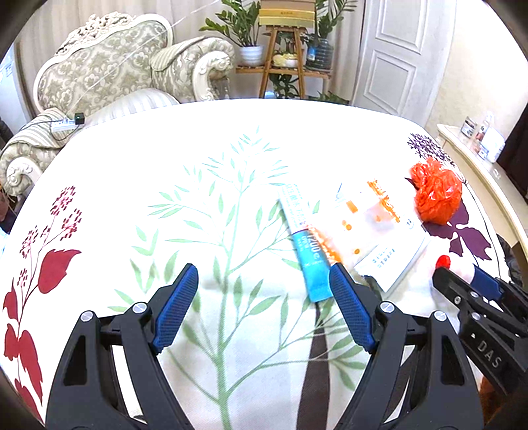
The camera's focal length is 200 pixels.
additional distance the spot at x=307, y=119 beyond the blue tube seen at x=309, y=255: 0.127 m
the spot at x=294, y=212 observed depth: 0.149 m
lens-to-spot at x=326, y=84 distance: 1.659 m
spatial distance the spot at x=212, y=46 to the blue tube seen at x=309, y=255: 0.993 m
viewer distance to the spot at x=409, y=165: 0.207 m
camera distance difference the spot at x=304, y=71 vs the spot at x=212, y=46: 0.283 m
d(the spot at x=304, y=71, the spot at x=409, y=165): 1.068 m
